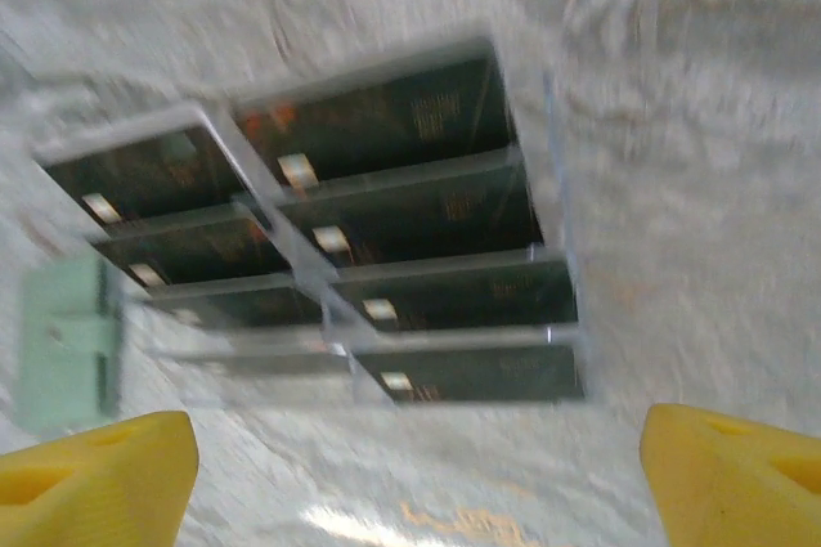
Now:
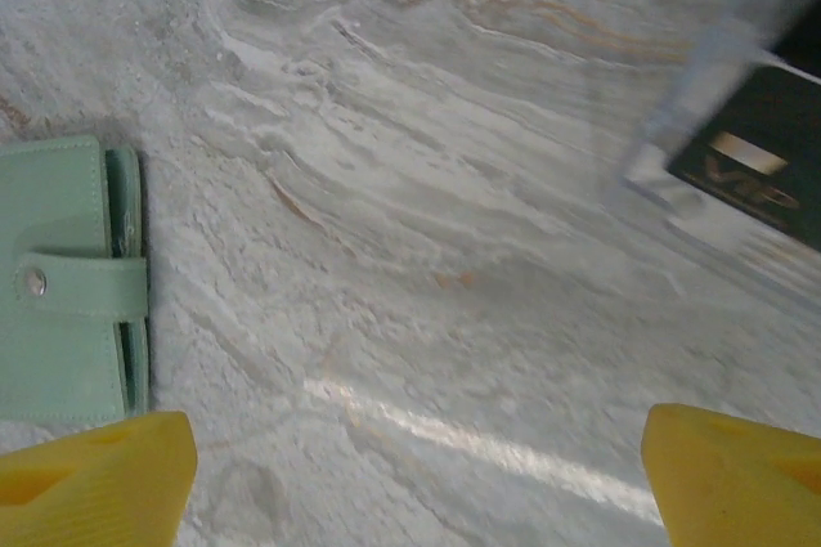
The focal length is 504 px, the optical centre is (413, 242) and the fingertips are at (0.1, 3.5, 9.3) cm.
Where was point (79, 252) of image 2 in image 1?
[79, 313]
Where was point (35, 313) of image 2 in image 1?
[52, 354]
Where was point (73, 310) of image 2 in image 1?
[73, 350]
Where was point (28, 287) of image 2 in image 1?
[50, 337]
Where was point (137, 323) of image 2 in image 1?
[110, 359]
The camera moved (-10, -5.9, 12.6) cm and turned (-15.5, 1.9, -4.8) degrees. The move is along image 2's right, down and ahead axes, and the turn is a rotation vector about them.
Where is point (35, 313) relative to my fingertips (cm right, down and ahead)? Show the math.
Same point in image 1: (52, 354)
Lens distortion: small
Without the rotation = (52, 354) rotated by (15.5, -1.9, 4.8) degrees = (29, 186)
Shift in y = 186 - 313 = -127 px
Pixels from centre = 186 - 242 = -56 px
Depth = (focal length * move down - pixels from centre * move ahead) / shift = (504 * (-5.9) - (-56) * 12.6) / (-127) = (-2973.6 - (-705.6)) / (-127) = -2268 / (-127) = 17.9 cm
Right of the camera: about -13.6 cm
Down from the camera: about 2.5 cm
Offset = (right, down, depth) - fingertips = (-13.6, 2.5, 17.9) - (0.1, 3.5, 9.3) = (-13.7, -1.0, 8.6) cm
Between the fingers? no
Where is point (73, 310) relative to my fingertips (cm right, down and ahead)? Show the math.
Same point in image 1: (73, 350)
Lens distortion: small
Without the rotation = (73, 350) rotated by (15.5, -1.9, 4.8) degrees = (51, 183)
Shift in y = 183 - 310 = -127 px
Pixels from centre = 183 - 242 = -59 px
Depth = (focal length * move down - pixels from centre * move ahead) / shift = (504 * (-5.9) - (-59) * 12.6) / (-127) = (-2973.6 - (-743.4)) / (-127) = -2230.2 / (-127) = 17.6 cm
Right of the camera = (x - centre x) * depth / focal length = (73 - 413) * 17.6 / 504 = -11.9 cm
Down from the camera = (y - centre y) * depth / focal length = (310 - 242) * 17.6 / 504 = 2.4 cm
Offset = (right, down, depth) - fingertips = (-11.9, 2.4, 17.6) - (0.1, 3.5, 9.3) = (-12.0, -1.1, 8.3) cm
Between the fingers? no
